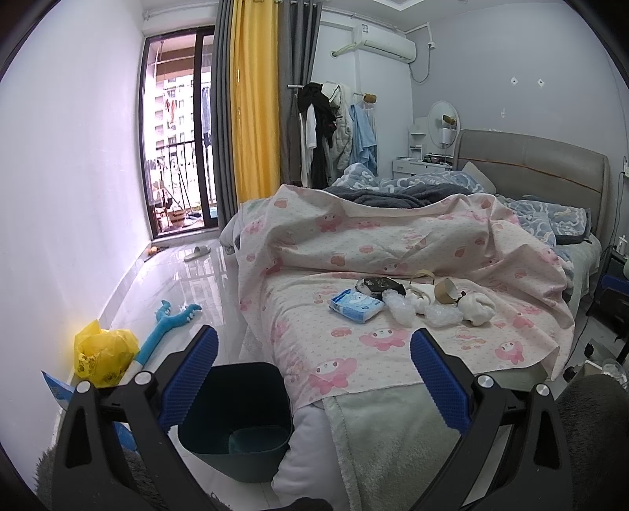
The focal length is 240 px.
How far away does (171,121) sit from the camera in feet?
7.54

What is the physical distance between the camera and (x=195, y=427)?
383 mm

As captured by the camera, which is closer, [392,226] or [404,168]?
[392,226]

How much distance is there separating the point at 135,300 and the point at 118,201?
2.455ft

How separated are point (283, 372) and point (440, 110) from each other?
9.225 feet

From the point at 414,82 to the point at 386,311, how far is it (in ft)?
10.05

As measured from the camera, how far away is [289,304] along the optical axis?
1.422 feet

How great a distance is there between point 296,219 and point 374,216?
6.95 inches

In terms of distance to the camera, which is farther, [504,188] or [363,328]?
[504,188]

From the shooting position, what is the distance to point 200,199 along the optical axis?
214.7cm

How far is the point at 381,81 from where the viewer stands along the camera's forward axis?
211.6 centimetres

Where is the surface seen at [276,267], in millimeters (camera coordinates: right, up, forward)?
(-84, -17, 554)

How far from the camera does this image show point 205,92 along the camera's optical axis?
176.6 cm

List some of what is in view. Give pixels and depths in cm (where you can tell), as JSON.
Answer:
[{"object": "blue plush toy", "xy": [169, 326], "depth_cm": 97.0}, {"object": "dark wrapper", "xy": [379, 286]}, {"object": "blue-and-white tissue pack", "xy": [356, 307], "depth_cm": 35.5}, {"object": "white wad", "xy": [478, 309], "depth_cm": 30.8}, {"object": "yellow plastic bag", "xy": [104, 354]}, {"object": "cardboard tube", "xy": [446, 292], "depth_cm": 33.5}]

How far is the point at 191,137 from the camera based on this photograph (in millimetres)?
2483

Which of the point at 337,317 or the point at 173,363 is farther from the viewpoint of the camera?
the point at 337,317

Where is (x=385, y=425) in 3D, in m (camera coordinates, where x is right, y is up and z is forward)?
(0.078, -0.175, 0.205)

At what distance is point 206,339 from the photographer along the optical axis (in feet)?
0.33
